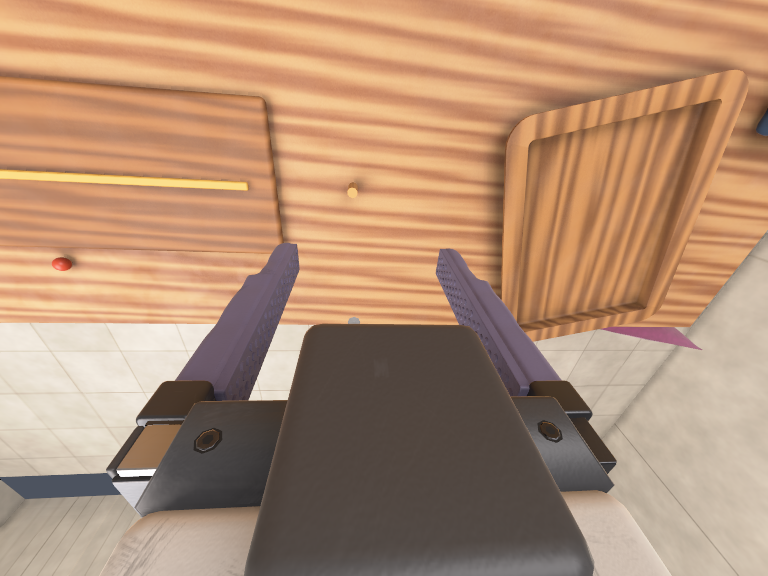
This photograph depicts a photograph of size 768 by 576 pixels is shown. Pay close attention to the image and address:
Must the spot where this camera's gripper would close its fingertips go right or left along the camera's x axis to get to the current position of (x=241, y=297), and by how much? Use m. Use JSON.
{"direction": "left", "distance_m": 0.046}

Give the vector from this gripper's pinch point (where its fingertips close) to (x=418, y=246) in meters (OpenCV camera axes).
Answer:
(0.058, -0.042, 0.240)

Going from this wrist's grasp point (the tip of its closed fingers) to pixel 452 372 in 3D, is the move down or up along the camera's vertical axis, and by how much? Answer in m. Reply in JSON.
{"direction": "down", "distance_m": 0.030}

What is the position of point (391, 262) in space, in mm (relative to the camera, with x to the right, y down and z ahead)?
(11, -37, 418)

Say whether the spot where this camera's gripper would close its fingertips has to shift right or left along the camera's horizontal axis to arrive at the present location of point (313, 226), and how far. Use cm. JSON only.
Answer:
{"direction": "left", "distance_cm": 8.6}

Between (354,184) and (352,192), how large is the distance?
20 millimetres

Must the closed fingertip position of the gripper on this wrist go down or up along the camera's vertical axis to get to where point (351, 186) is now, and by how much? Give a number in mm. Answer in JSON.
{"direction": "up", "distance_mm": 102}

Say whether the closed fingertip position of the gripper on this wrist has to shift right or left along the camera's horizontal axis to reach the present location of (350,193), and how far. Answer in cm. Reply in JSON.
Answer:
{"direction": "left", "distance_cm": 3.1}

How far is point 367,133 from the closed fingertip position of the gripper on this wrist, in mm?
228

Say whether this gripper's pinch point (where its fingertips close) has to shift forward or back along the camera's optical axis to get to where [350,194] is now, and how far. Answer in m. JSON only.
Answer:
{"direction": "forward", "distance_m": 0.166}

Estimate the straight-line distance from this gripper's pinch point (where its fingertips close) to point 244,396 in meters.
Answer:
0.101

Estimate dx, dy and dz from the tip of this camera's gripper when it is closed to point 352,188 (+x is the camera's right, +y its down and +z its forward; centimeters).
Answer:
(-2.8, -9.8, 16.3)

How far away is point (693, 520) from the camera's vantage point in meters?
1.531

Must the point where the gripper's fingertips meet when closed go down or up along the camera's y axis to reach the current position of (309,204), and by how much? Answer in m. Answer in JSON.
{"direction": "up", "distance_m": 0.090}

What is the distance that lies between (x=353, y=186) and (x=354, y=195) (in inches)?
0.44

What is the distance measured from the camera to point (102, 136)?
0.991ft

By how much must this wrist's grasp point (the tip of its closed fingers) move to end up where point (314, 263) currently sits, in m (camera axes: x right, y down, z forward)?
(-0.091, -0.018, 0.242)

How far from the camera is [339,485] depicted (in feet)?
0.094

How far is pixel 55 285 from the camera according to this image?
1.312 ft
